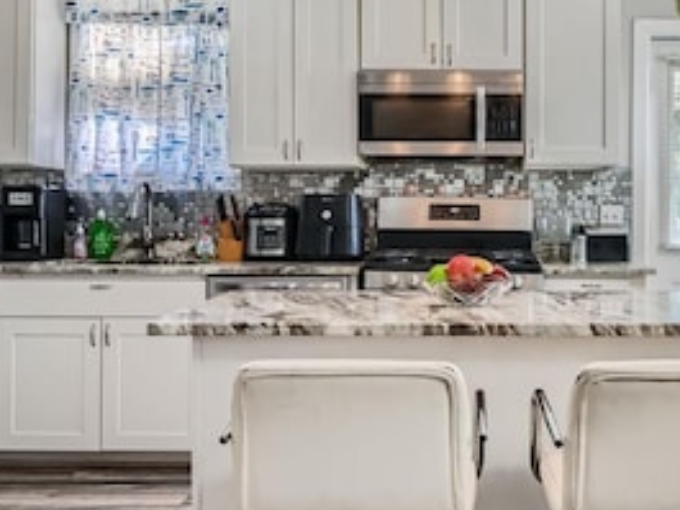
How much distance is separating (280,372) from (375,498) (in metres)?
0.30

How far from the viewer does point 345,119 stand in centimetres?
447

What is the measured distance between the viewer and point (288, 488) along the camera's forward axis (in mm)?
1831

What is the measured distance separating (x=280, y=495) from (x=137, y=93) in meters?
3.40

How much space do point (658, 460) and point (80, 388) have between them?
10.3 ft

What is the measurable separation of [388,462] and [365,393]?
14 centimetres

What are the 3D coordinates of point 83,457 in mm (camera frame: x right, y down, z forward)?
(-1133, 903, 4445)

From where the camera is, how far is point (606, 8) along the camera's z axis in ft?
14.0

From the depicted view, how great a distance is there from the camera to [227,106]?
4681 mm

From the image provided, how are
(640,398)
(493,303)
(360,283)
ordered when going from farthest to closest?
1. (360,283)
2. (493,303)
3. (640,398)

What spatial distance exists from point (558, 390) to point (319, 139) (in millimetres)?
2462

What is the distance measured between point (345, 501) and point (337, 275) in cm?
246

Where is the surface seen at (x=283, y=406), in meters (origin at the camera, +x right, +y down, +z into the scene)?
(-0.10, 0.28, 1.81)

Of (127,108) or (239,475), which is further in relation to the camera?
(127,108)

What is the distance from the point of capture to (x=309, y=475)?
1.82m

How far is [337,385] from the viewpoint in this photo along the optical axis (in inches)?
70.2

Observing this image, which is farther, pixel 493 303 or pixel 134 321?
pixel 134 321

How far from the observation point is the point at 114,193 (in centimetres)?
496

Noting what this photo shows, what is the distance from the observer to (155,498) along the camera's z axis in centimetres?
395

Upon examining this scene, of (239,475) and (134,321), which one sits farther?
(134,321)

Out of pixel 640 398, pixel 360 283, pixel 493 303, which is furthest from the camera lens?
pixel 360 283

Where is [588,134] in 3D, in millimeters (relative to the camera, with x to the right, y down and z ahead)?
(1198, -578, 4348)

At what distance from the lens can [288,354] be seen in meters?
2.34
